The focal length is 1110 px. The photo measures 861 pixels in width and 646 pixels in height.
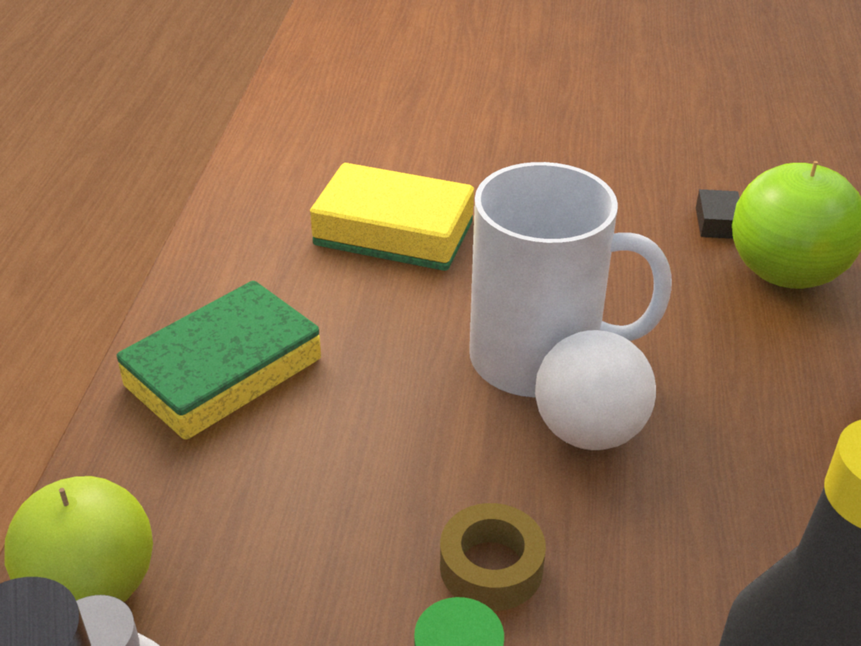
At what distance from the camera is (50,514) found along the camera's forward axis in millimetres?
512

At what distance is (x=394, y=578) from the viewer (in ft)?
1.840

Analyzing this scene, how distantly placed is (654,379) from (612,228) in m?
0.086

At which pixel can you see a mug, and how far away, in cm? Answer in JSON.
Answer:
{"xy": [547, 274], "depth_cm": 60.2}

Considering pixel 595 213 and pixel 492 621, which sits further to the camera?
pixel 595 213

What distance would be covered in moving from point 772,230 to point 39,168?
66.31 inches

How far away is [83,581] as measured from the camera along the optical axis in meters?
0.505

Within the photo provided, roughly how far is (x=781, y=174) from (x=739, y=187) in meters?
0.124

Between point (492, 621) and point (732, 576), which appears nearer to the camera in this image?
point (492, 621)

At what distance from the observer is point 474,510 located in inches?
22.46

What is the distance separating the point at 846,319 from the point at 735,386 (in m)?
0.106

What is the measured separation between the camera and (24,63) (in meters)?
2.389

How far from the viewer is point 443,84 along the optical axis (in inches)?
37.63

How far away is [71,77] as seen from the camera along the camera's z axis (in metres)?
2.341

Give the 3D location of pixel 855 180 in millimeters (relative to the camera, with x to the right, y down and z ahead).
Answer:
(324, -109, 843)

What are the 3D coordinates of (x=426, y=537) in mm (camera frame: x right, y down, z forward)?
(-2, 113, 581)

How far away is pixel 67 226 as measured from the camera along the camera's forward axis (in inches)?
76.00

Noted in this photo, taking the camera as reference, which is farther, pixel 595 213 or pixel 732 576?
pixel 595 213
